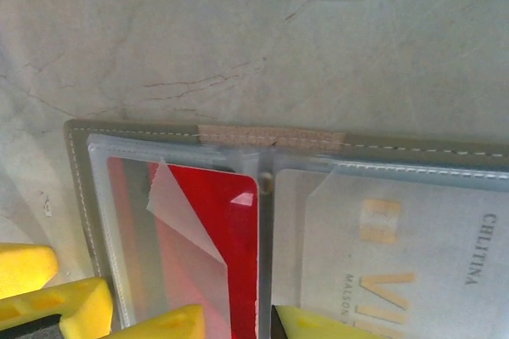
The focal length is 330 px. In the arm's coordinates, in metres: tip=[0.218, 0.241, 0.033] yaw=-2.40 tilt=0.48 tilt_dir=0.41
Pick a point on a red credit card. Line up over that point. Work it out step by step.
Red credit card: pixel (221, 247)
Where the gripper would land: (259, 293)
Gap right in the image ≈ -0.013 m
Gap up in the image ≈ 0.014 m
Image right, in the arm's axes = (cos(yaw), sin(yaw)) = (cos(-2.40), sin(-2.40)) = (-0.737, -0.675)
Image up, in the arm's axes = (-sin(yaw), cos(yaw)) = (0.675, -0.737)
Move = gap right × image right + gap up × image up = -0.013 × (-0.737, -0.675) + 0.014 × (0.675, -0.737) = (0.019, -0.002) m
New position = tip + move = (0.218, 0.241) + (0.019, -0.002) = (0.237, 0.239) m
Distance to move = √(0.019² + (-0.002)²) = 0.019 m
Lined up before the move (within 0.02 m)? 0.019 < 0.02, so yes
